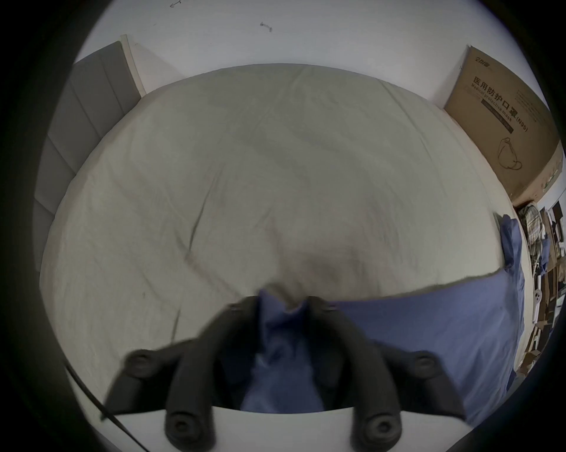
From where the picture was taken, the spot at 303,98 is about 23.8 centimetres away.
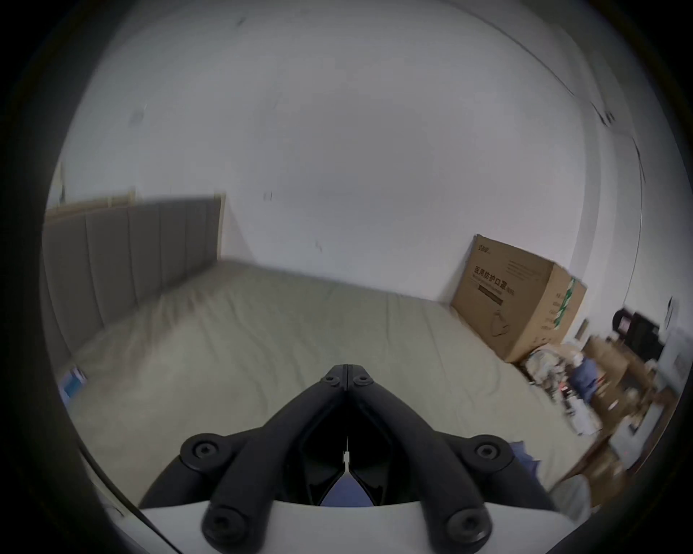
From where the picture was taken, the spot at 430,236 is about 111.5 centimetres away.
